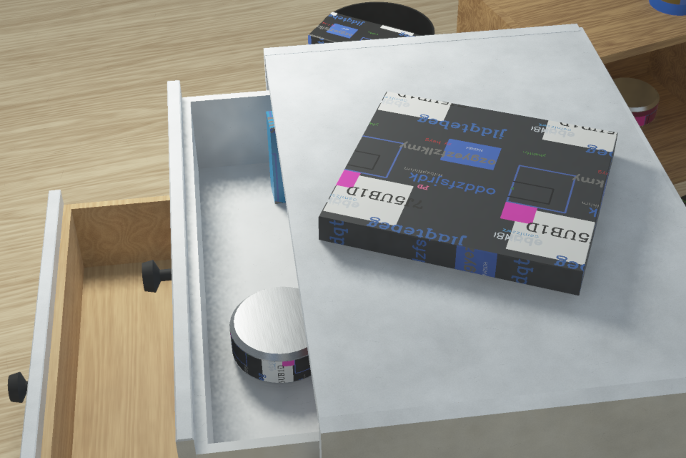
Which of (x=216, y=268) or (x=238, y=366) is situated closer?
(x=238, y=366)

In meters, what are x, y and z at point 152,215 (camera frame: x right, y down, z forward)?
(-0.198, -0.014, 1.151)

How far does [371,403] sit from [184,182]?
30.6 centimetres

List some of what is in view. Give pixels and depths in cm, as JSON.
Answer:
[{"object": "box", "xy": [474, 191], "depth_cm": 86.6}]

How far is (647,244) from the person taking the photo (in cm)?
85.4

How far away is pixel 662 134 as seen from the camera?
156.8cm

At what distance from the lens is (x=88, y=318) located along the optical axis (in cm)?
112.8

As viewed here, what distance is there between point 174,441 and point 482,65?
452 mm

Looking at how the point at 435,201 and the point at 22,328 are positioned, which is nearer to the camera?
the point at 435,201

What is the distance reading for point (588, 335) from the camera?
781 millimetres

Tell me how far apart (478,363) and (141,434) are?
38.8cm

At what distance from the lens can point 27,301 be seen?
4.396 feet

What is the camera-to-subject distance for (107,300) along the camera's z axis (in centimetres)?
114.7

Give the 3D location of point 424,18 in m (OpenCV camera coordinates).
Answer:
(0.121, -0.314, 1.659)

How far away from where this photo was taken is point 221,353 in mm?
928

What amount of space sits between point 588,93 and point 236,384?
41.4 cm

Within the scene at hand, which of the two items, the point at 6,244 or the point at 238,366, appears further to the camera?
the point at 6,244

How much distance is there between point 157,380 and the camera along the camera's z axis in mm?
1064
